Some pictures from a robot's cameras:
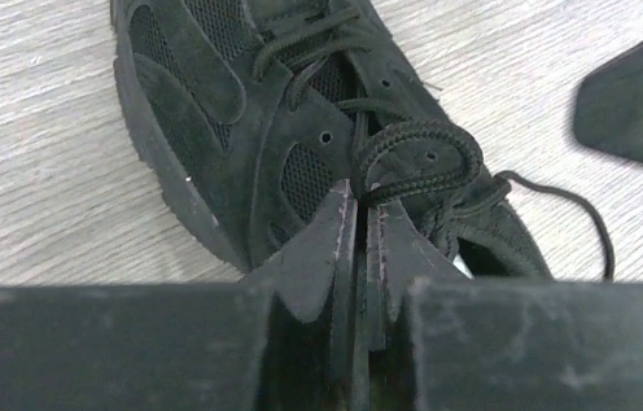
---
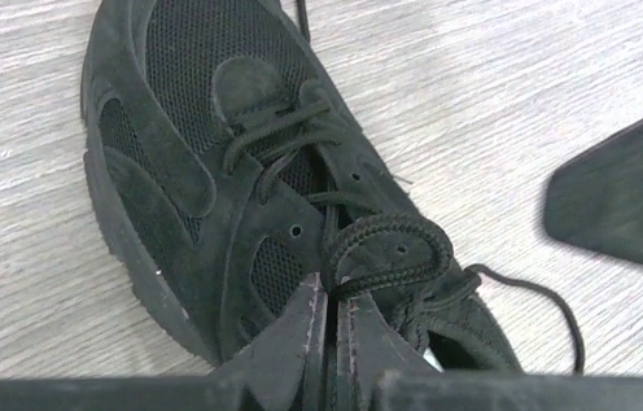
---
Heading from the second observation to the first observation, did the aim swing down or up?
down

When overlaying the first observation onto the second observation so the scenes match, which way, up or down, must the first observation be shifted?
down

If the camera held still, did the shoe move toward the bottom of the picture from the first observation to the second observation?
yes

